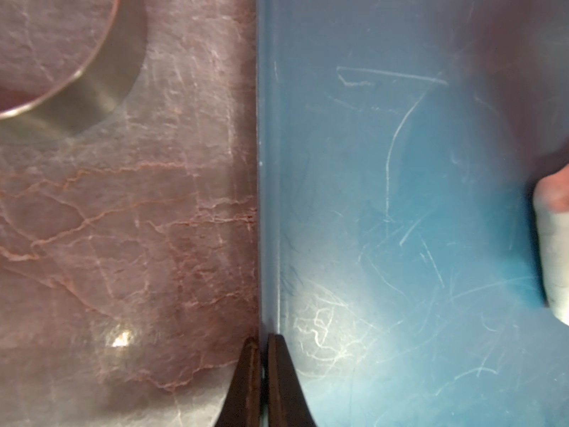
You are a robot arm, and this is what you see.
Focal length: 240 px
Between pixel (545,249) and pixel (34,179), which is further from where the shot was taken? Answer: Pixel (545,249).
Pixel (48,262): more than 2in from the lens or not? Return a boolean. Answer: True
Checking: how far is pixel (454,240) from my camera right now? Report lengths in inches. Answer: 4.5in.
I want to know how far pixel (545,249) is from pixel (205,112). Report lengths in inches. Answer: 6.4in.
Find the distance between pixel (514,320) and the camera. Report lengths in inches. Answer: 5.0in.
How far away does pixel (205,112) sit from the point where this was shot? Report lengths in inches. Answer: 3.5in.
